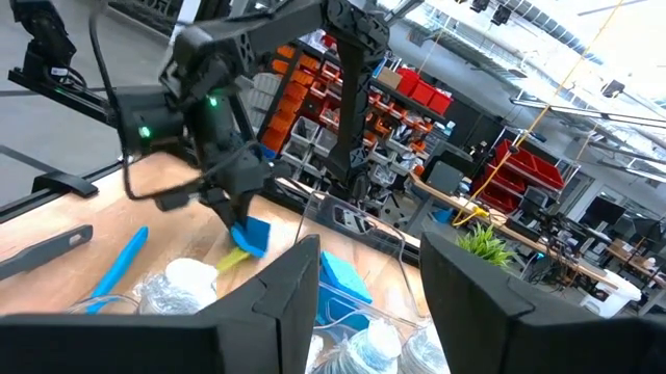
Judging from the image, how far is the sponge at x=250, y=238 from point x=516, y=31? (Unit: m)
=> ~4.56 metres
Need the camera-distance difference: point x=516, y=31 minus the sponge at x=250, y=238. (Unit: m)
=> ~3.44 metres
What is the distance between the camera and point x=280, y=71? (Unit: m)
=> ~2.43 metres
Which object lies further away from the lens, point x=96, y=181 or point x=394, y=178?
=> Point x=394, y=178
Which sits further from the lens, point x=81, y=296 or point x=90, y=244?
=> Point x=90, y=244
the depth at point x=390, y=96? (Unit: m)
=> ~2.10 metres
